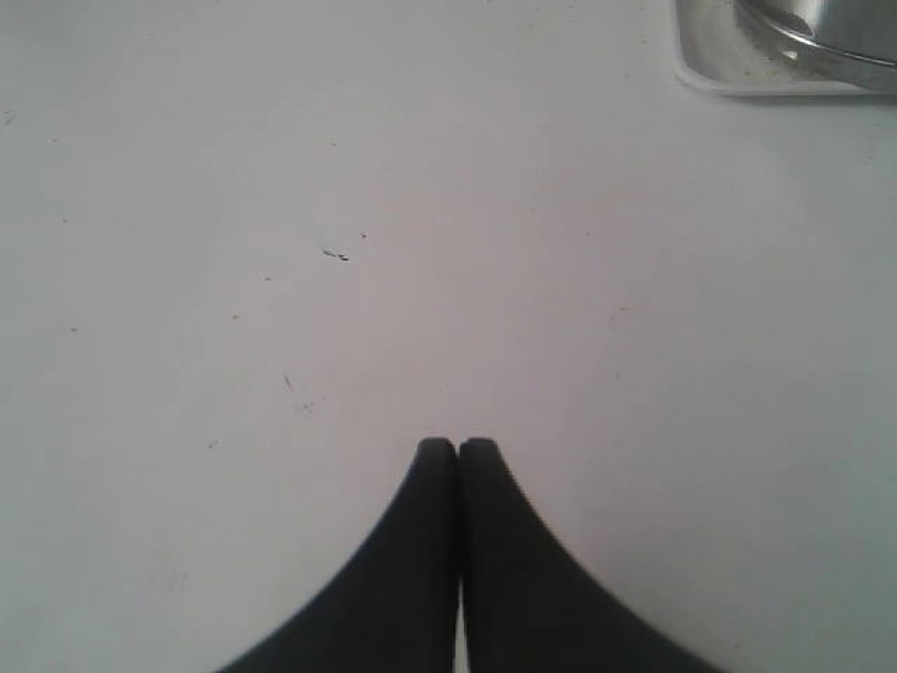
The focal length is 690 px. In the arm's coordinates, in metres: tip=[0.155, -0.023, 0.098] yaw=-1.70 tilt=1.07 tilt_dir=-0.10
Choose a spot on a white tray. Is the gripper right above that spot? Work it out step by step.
White tray: at (718, 59)
Spot straight below the gripper: (473, 660)
Error right in the picture ≈ 0.145 m
Error up in the picture ≈ 0.302 m
Picture right, in the arm's axes = (cos(yaw), sin(yaw)) = (cos(-1.70), sin(-1.70)) = (-0.129, -0.992)
Picture up, in the arm's axes = (-sin(yaw), cos(yaw)) = (0.992, -0.129)
Move = error right · picture right + error up · picture up = 0.145 · (-0.129, -0.992) + 0.302 · (0.992, -0.129) = (0.281, -0.183) m
Target = tip + move = (0.155, -0.023) + (0.281, -0.183) = (0.436, -0.206) m
Length of the move = √(0.281² + (-0.183)²) = 0.335 m
Lined up (within 0.02 m)? 0.335 ≥ 0.02, so no
